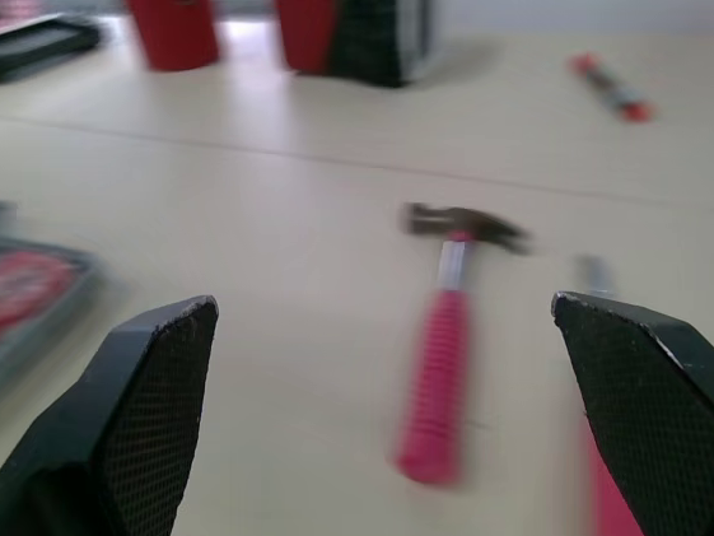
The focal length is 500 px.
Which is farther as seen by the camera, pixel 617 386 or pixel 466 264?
pixel 466 264

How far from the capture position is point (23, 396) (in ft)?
0.734

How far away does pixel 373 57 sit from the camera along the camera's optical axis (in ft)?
1.613

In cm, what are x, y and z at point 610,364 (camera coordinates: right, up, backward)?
(4.2, -1.6, -8.3)

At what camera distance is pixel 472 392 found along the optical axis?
0.705 feet

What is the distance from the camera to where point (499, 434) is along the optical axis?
0.200 meters

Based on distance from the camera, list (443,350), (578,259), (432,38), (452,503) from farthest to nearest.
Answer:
1. (432,38)
2. (578,259)
3. (443,350)
4. (452,503)

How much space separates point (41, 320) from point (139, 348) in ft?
0.717

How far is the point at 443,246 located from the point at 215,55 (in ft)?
1.568

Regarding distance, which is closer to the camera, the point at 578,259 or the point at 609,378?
the point at 609,378

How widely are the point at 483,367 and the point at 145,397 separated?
0.599 feet

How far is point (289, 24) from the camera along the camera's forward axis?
522 millimetres

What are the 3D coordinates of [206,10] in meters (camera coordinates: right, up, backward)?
(-0.182, 0.312, -0.594)

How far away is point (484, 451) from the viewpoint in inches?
7.66

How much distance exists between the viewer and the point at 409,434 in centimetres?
19.2

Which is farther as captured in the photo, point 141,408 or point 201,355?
point 201,355

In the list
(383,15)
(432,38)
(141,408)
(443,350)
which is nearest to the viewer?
(141,408)

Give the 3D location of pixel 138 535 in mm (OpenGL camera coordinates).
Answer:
(-28, -34, -62)

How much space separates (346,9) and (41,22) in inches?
19.21

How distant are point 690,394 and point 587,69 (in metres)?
0.516

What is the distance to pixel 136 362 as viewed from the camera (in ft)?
0.217

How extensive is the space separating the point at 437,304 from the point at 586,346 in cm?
15.5

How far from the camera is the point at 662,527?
0.070m
